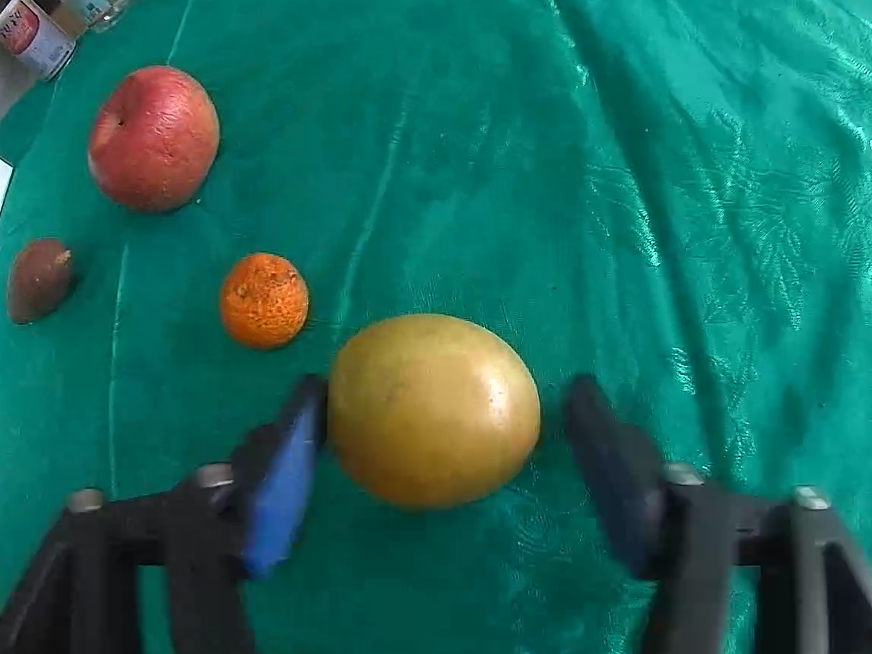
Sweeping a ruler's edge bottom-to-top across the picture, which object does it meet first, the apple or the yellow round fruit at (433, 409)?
The yellow round fruit.

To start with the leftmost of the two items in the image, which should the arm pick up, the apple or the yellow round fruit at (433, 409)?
The apple.

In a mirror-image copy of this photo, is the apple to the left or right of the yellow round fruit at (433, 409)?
Right.

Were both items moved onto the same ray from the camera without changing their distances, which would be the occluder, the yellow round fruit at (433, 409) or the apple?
The yellow round fruit.

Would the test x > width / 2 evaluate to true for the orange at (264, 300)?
No.

